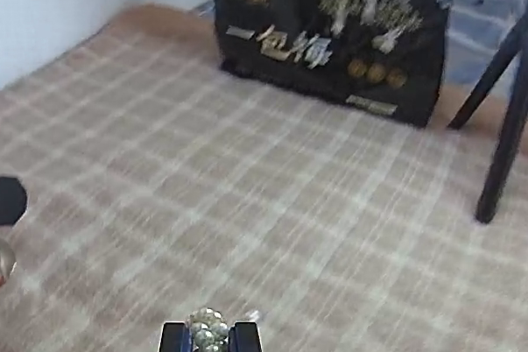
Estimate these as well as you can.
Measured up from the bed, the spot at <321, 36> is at 2.4 inches.
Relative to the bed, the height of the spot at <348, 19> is 3.2 inches.
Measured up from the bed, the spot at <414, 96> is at 1.1 inches.
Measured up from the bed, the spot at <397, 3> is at 4.2 inches.
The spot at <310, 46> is 1.9 inches above the bed.
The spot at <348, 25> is 3.0 inches above the bed.
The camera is 10.2 inches above the bed.
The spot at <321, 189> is 0.0 inches above the bed.
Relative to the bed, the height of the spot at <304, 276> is 0.0 inches.
